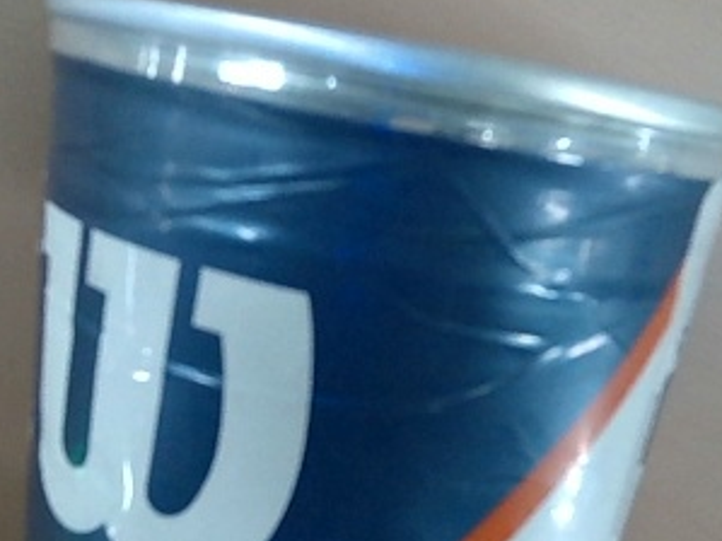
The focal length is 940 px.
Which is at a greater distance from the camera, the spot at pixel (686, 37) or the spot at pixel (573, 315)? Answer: the spot at pixel (686, 37)
